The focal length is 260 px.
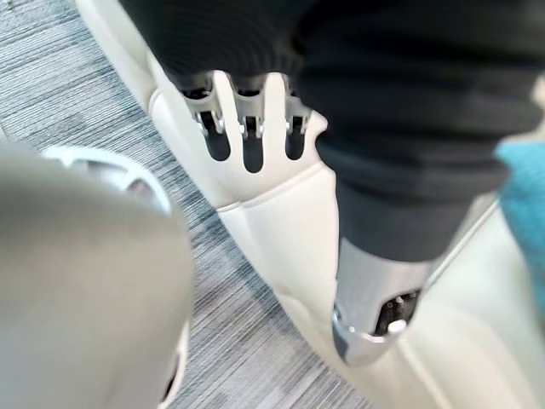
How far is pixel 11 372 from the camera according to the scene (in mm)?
95

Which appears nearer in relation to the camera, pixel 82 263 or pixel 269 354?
pixel 82 263

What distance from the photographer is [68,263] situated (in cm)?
12.2

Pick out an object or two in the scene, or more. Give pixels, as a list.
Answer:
- blue cushion (524, 192)

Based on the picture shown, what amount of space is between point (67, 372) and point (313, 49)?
159mm

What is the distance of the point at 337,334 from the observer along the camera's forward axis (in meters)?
0.088

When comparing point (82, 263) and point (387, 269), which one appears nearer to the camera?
point (387, 269)

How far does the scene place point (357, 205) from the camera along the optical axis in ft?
0.219

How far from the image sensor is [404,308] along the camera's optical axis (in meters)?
0.074

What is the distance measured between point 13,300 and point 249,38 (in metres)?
0.130

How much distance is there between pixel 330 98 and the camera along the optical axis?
0.063m

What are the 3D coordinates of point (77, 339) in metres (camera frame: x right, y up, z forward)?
(-0.094, -0.059, 0.118)

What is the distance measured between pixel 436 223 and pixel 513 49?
0.117ft

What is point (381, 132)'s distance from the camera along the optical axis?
5.7cm

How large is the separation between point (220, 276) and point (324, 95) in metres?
0.579

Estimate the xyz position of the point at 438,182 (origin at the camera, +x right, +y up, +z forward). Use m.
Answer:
(0.034, 0.006, 0.056)

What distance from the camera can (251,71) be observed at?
7.7 centimetres

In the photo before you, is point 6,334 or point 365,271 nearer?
point 365,271
